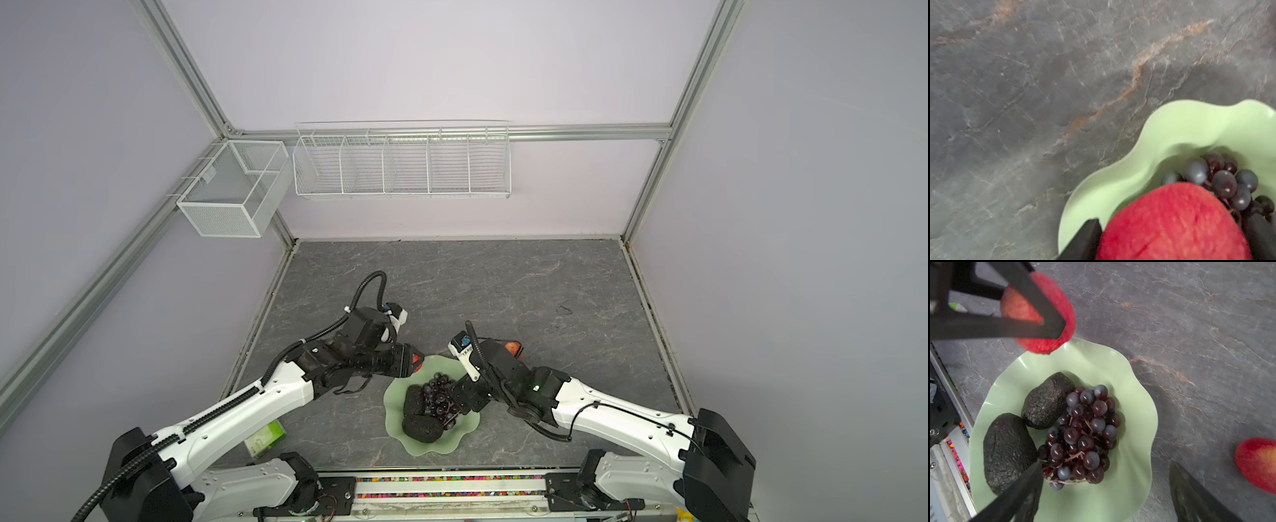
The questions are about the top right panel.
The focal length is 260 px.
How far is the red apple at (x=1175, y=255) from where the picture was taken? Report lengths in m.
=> About 0.07 m.
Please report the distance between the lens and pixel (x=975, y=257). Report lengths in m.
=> Pixel (x=975, y=257) sits about 0.22 m away.
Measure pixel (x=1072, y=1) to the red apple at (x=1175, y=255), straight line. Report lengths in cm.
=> My estimate is 20 cm.
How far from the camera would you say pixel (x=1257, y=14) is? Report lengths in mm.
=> About 240 mm from the camera.
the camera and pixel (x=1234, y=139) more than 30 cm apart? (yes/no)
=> No
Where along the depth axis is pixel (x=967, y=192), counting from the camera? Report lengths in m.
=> 0.22 m from the camera.
